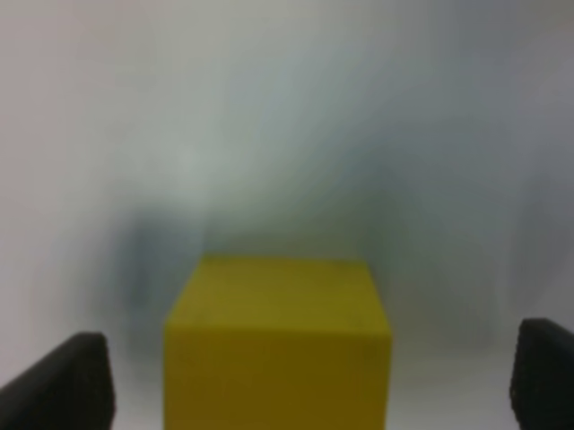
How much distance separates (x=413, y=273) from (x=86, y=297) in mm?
79

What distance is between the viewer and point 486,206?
0.13 m

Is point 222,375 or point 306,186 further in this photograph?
point 306,186

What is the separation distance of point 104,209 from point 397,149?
0.07 meters

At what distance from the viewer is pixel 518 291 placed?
0.13 m

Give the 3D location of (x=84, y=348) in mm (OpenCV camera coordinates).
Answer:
(-40, 26, 107)

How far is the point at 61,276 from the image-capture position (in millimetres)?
131

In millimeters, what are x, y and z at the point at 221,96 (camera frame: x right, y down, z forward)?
(-15, -27, 123)

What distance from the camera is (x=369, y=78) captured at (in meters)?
0.12

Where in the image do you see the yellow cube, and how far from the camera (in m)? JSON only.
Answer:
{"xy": [279, 340], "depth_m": 0.089}

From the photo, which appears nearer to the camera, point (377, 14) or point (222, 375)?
point (222, 375)

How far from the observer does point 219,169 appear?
12.6 centimetres

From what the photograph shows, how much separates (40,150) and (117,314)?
4.2 cm

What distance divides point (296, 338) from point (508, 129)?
2.83 inches

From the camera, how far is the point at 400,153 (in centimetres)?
12.6

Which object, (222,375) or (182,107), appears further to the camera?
(182,107)

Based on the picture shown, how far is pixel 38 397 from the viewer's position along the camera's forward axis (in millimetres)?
90

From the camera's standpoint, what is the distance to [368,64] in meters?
0.12
